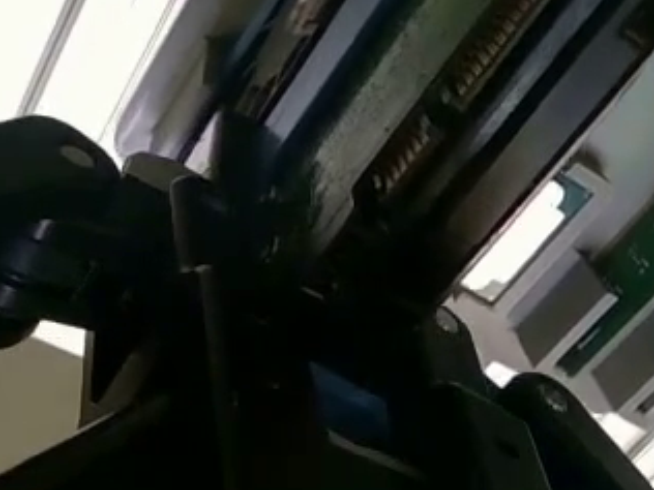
When point (158, 87) and point (634, 387) are compared by camera distance, the farther is point (634, 387).
Point (524, 19) lies at roughly 0.10 metres from the camera.
In the real scene, point (361, 13) and point (158, 87) are separated by 0.12 metres, point to point.
The segment joining point (634, 387) and point (423, 145) has a length of 0.21 metres.
Comparing point (452, 92) with point (361, 13), the object at greater depth is point (361, 13).
